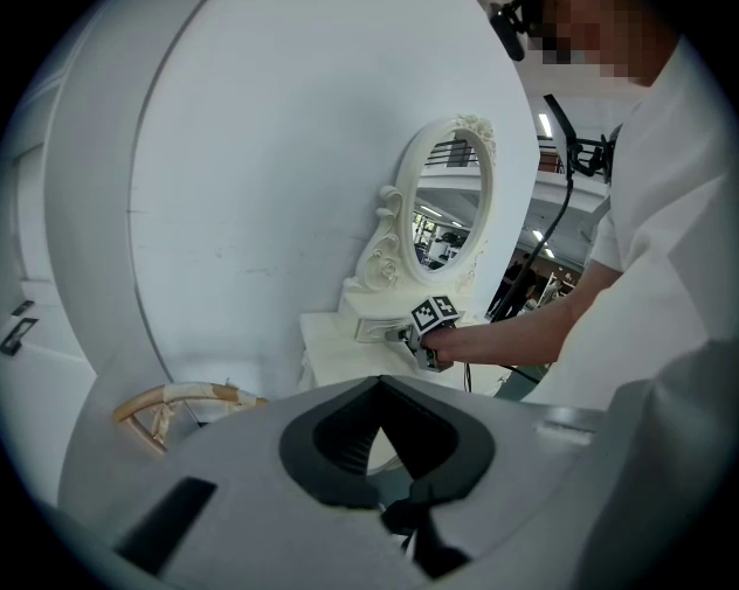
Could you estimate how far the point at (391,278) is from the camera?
Somewhere near 23.0 inches.

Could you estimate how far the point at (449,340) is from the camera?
Somewhere near 13.0 inches.

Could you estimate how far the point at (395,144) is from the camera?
Somewhere near 17.3 inches.

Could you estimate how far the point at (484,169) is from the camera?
Somewhere near 23.6 inches.

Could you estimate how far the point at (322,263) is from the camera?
Somewhere near 20.3 inches.

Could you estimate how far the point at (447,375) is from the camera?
Somewhere near 17.4 inches.

